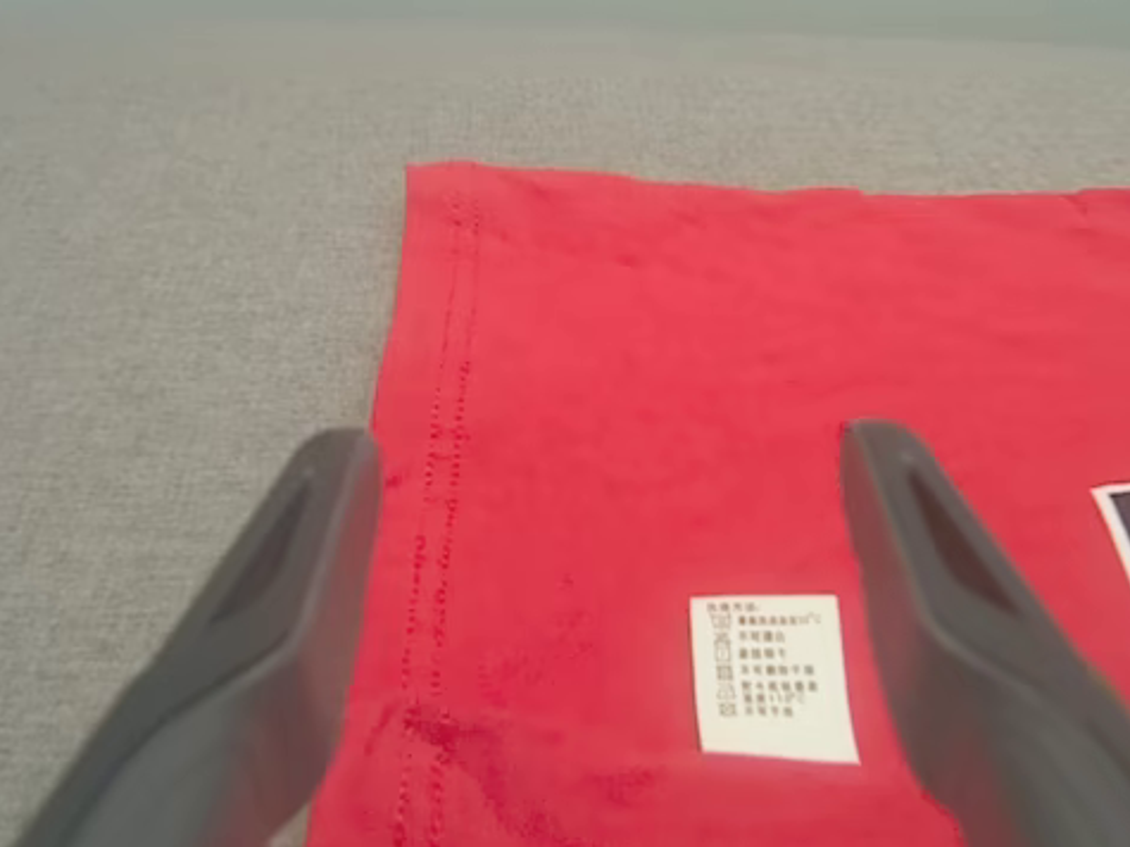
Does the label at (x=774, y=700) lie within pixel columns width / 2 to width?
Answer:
Yes
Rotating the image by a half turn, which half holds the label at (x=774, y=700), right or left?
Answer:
Left
